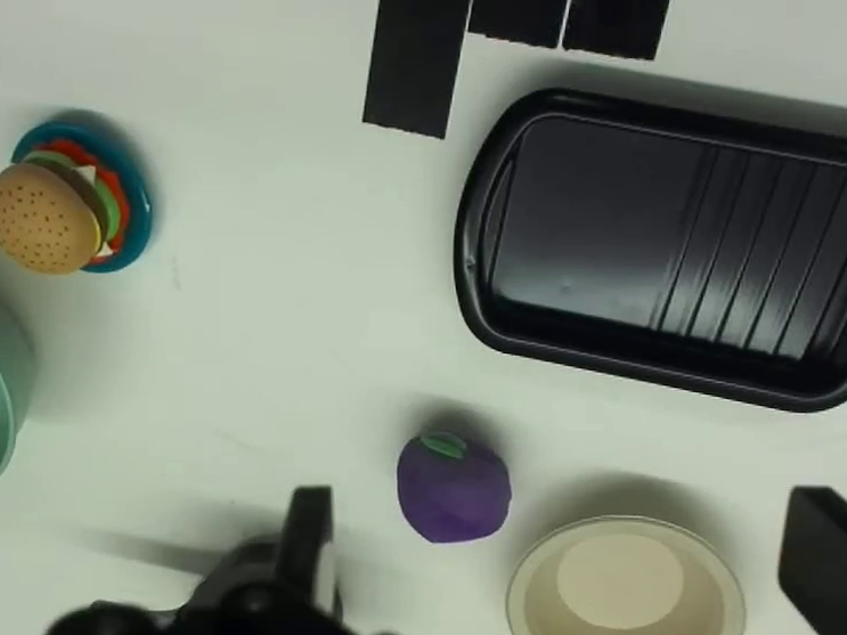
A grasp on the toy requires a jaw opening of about 7 cm.
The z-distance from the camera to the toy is 53 cm.
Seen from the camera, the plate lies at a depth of 61 cm.
